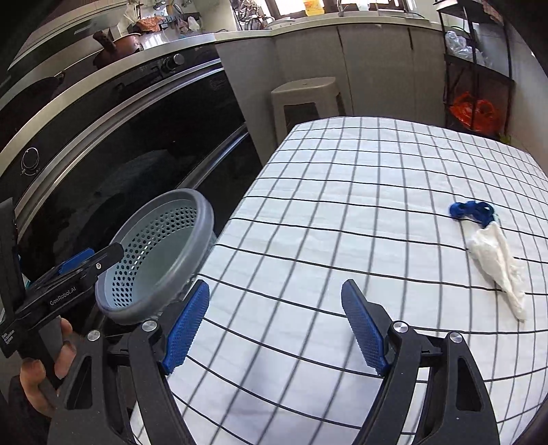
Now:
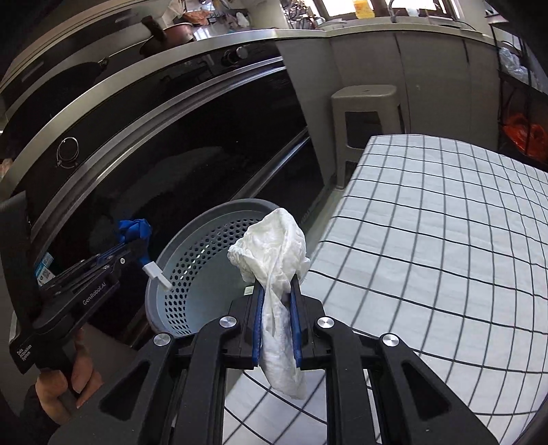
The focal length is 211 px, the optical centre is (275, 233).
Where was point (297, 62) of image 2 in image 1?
[236, 62]
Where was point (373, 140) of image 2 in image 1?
[296, 127]
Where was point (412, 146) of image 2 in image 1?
[331, 128]
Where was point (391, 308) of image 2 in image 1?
[286, 270]
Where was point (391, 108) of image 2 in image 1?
[329, 98]
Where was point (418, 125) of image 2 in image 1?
[361, 112]
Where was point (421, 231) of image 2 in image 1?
[323, 199]
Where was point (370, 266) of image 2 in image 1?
[268, 234]
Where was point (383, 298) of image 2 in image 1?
[277, 261]
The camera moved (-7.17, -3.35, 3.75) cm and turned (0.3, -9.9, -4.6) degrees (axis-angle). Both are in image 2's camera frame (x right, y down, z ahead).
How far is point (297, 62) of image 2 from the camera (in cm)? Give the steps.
In image 1: (236, 62)
Lens distortion: too large to triangulate
Depth: about 58.2 cm
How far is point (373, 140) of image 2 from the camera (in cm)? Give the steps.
In image 1: (296, 127)
Lens distortion: too large to triangulate
Depth: about 40.8 cm
